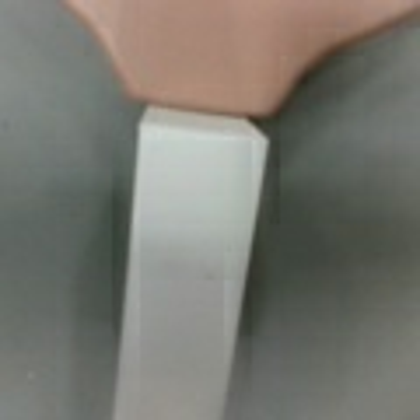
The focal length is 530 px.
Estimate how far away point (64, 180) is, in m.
0.124
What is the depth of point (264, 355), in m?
0.142
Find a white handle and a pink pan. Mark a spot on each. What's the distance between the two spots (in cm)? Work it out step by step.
White handle: at (194, 271), depth ≈ 9.0 cm
Pink pan: at (218, 47), depth ≈ 10.1 cm
Difference across the image ≈ 4.2 cm
Depth difference = 10.1 − 9.0 = 1.1 cm
Total distance = √(difference across the image² + depth difference²) = √(4.2² + 1.1²) = 4.3 cm
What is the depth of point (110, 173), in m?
0.125
